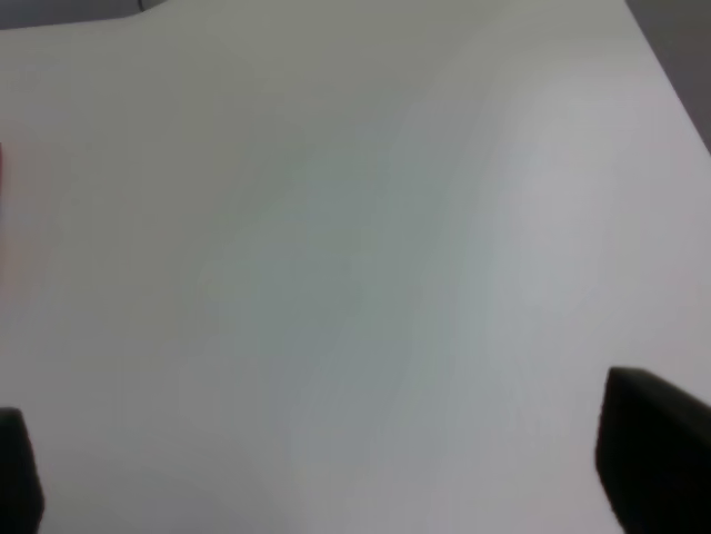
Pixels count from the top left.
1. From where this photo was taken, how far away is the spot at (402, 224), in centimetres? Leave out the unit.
46.3
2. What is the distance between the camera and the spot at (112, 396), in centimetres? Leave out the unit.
39.5
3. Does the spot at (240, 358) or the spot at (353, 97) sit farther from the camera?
spot at (353, 97)
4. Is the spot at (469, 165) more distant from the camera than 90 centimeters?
no
